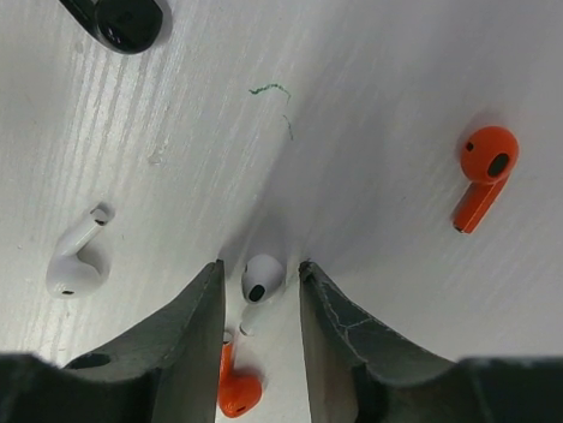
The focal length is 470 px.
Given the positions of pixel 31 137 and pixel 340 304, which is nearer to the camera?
pixel 340 304

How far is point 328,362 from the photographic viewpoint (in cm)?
8.5

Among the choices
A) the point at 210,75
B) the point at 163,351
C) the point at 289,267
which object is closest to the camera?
the point at 163,351

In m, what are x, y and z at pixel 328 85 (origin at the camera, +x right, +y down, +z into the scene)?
(0.012, -0.034, 0.126)

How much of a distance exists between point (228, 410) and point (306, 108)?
4.24 inches

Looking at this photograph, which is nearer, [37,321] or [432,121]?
[432,121]

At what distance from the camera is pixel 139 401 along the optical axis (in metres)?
0.048

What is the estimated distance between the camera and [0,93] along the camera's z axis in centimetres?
13.0

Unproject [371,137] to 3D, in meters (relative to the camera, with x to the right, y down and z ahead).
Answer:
(0.025, -0.021, 0.132)

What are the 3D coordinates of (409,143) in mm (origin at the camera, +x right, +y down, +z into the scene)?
(36, -19, 132)

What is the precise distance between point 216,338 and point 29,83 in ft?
0.287

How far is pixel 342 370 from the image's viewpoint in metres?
0.070

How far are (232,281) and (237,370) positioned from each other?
0.126 ft

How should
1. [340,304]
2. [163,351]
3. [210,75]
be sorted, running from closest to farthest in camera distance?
[163,351], [340,304], [210,75]

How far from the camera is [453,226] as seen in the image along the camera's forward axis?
5.61 inches

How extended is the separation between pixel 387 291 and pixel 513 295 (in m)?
0.040

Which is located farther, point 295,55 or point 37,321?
point 37,321

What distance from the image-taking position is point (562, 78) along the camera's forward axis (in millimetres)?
123

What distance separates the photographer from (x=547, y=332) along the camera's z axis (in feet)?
0.517

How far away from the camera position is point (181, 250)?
0.150 m

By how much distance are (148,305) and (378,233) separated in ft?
0.267

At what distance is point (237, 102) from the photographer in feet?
0.423

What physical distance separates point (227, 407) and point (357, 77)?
11.9 centimetres
